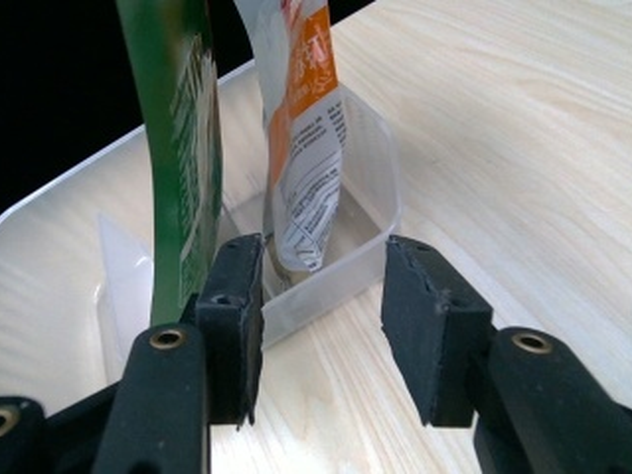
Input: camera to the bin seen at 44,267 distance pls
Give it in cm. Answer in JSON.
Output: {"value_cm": 28.5}
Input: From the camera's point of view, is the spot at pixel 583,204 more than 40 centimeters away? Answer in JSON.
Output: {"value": false}
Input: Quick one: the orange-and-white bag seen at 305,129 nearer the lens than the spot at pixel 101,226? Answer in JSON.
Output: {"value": true}
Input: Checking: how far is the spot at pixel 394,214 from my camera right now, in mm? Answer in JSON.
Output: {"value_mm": 236}
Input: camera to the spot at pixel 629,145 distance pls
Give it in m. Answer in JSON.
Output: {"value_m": 0.270}
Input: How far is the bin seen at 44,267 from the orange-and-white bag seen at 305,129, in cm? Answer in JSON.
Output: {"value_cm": 20.8}
